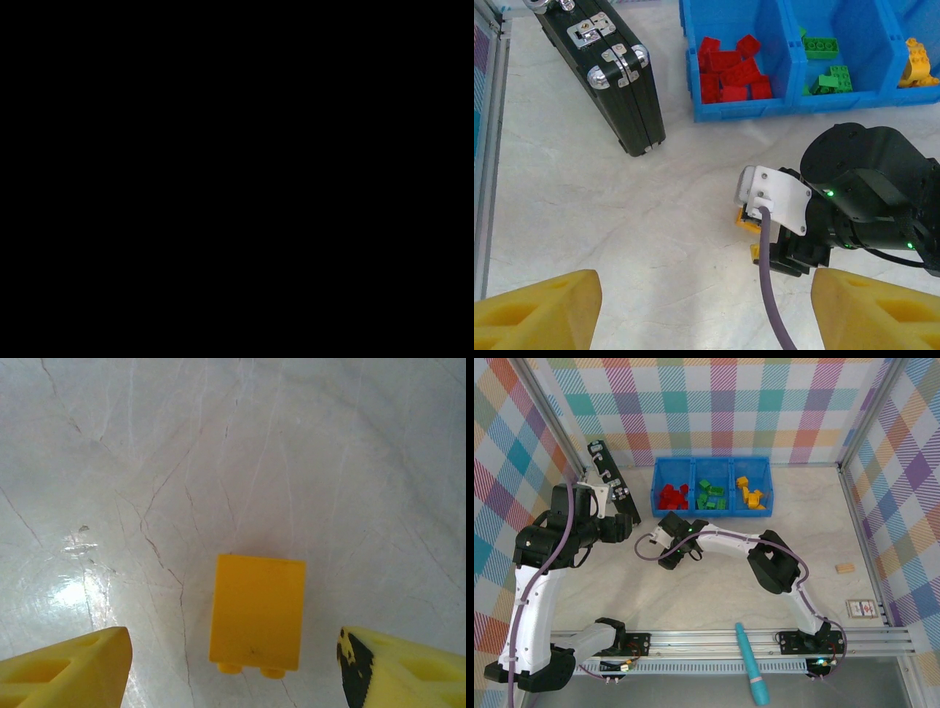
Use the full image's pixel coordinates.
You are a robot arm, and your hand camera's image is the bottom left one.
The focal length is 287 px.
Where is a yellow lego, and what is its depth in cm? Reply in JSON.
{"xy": [257, 613], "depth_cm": 10.0}
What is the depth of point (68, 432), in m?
0.142
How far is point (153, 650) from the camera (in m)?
0.132
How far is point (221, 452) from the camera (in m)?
0.138
